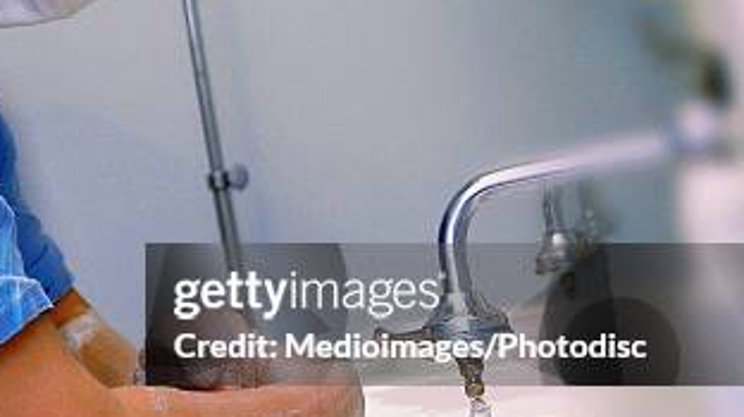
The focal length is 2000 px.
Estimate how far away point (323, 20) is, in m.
1.334
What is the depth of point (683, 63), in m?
1.173
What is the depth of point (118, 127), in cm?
137.7
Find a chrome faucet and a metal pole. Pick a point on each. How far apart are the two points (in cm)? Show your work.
Chrome faucet: pixel (549, 172), depth ≈ 126.4 cm
Metal pole: pixel (206, 98), depth ≈ 137.1 cm
Offset in the image plane ≈ 22.4 cm
Depth offset = 137.1 − 126.4 = 10.7 cm
Distance = √(offset in the image plane² + depth offset²) = √(22.4² + 10.7²) = 24.8 cm
